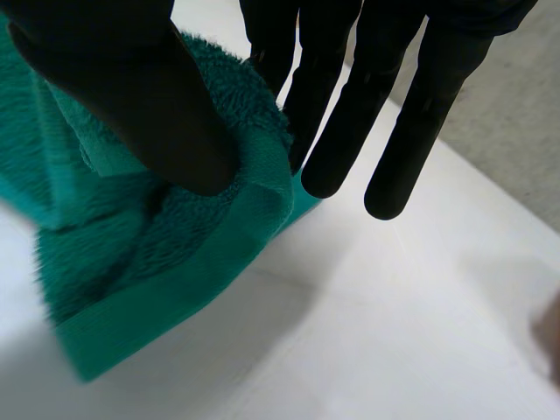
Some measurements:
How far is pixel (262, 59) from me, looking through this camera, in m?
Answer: 0.128
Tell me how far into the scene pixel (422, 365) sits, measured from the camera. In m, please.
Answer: 0.199
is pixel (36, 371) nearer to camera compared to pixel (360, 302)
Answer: Yes
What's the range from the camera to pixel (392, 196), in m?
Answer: 0.118
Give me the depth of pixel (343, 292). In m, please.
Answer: 0.208
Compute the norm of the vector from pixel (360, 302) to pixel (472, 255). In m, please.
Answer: 0.180
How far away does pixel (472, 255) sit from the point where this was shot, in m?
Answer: 0.326
